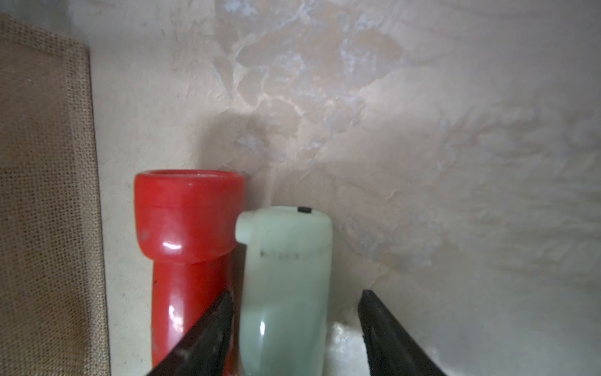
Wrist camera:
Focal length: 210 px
distance camera the pale green flashlight at 286,261
A: 3.0 in B: 8.2 in C: 5.0 in

A

distance camera the red flashlight at 188,221
A: 2.1 in B: 3.2 in

B

distance camera the surface at 334,122
A: 4.0 in B: 8.8 in

A

distance camera the surface at 474,333
A: 2.1 in B: 3.5 in C: 9.7 in D: 5.8 in

B

